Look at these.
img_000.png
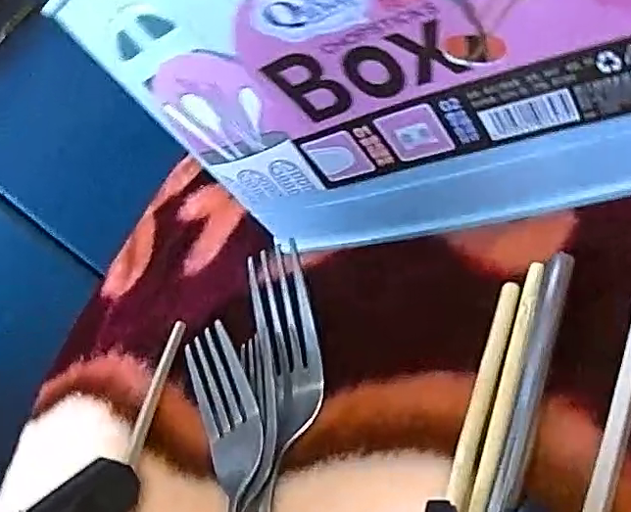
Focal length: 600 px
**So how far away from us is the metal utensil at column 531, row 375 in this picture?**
5.0 in

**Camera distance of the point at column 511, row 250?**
6.7 in

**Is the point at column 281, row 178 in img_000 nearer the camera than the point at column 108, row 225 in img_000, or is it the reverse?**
the point at column 281, row 178 in img_000

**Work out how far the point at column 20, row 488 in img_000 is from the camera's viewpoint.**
10.9 in

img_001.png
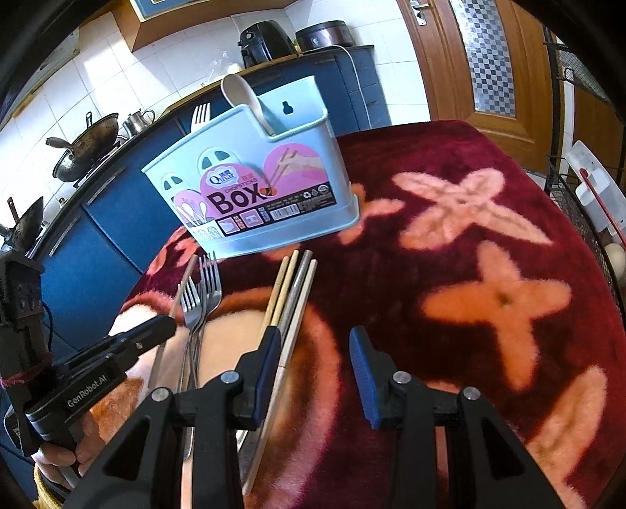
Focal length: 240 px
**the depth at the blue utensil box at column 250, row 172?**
7.3 in

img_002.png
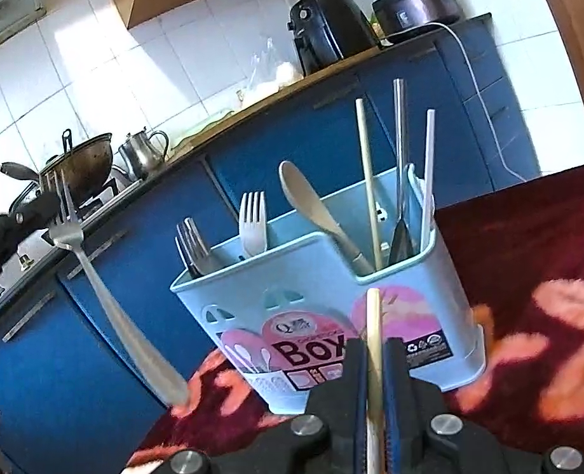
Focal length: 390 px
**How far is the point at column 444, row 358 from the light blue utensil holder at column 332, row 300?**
3.3 in

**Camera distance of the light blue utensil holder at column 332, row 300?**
9.0 in

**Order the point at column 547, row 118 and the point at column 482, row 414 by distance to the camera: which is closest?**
the point at column 482, row 414

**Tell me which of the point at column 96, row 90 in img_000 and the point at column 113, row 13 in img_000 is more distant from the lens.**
the point at column 96, row 90 in img_000

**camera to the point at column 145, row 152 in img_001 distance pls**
19.8 in

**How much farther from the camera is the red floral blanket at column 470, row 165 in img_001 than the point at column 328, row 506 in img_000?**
3.2 in

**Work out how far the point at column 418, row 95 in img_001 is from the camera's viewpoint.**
41.6 in

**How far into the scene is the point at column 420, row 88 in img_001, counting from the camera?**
39.9 in

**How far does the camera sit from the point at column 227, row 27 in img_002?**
51.0 in

